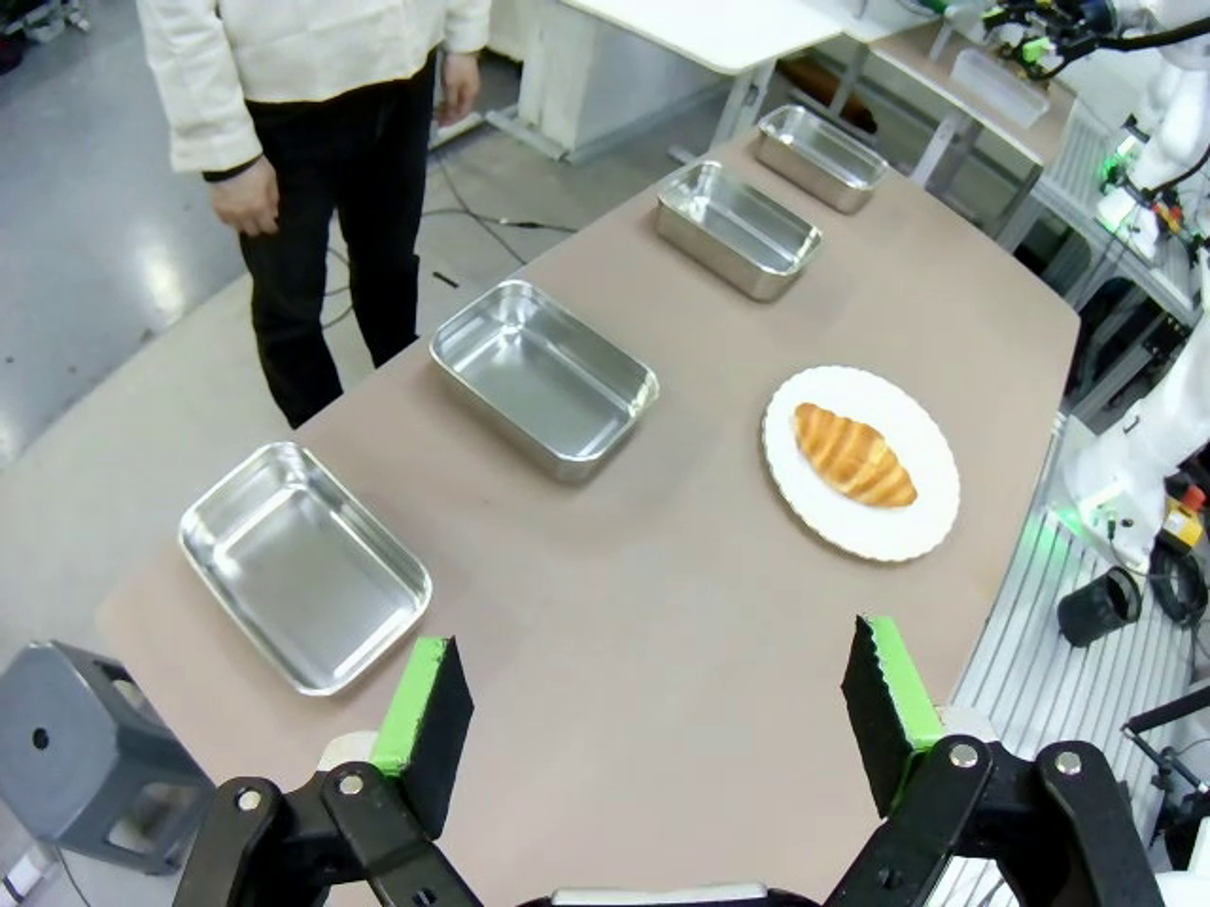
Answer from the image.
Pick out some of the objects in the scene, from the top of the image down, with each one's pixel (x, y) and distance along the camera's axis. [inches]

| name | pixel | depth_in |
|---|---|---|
| clear plastic container | [1014, 99] | 54.4 |
| rectangular metal tray | [834, 167] | 36.9 |
| rectangular metal tray | [725, 223] | 31.9 |
| rectangular metal tray | [562, 392] | 24.8 |
| croissant | [851, 456] | 24.6 |
| white plate | [870, 533] | 24.0 |
| rectangular metal tray | [314, 581] | 19.6 |
| black cup | [1112, 601] | 28.4 |

